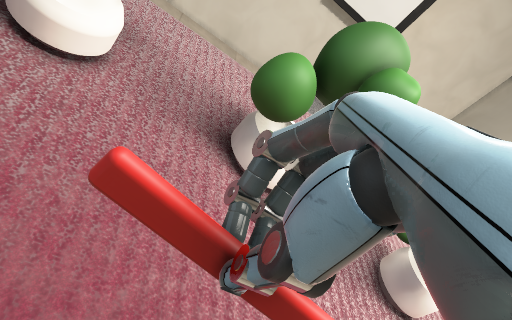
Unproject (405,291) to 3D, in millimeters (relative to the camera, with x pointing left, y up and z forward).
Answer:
(-438, -385, 1033)

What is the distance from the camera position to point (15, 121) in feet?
2.15

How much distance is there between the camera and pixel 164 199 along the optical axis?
16.6 cm

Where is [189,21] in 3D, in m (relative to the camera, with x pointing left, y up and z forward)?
(0.605, 1.259, 3.205)

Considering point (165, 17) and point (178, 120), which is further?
point (165, 17)

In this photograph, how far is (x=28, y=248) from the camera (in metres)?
0.54

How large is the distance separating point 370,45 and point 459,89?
3563mm

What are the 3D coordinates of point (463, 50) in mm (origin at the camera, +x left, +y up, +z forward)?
(-2035, 1074, 3457)

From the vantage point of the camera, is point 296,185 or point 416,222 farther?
point 296,185

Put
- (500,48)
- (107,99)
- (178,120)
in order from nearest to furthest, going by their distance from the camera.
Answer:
(107,99)
(178,120)
(500,48)

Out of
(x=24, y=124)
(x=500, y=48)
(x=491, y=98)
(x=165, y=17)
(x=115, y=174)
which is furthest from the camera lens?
(x=491, y=98)

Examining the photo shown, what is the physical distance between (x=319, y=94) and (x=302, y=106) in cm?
9.5

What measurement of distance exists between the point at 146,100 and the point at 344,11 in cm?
279.5

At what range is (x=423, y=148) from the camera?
0.286 ft

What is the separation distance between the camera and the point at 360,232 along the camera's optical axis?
10.7 cm

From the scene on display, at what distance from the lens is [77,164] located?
686 mm

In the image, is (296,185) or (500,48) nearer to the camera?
(296,185)

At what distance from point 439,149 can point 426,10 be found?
3.72 metres

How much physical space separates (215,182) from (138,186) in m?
0.75

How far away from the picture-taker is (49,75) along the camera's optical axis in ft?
2.54

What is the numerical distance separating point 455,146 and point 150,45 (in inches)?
45.47

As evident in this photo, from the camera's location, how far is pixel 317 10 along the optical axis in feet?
10.52

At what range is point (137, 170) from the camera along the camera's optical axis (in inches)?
6.31
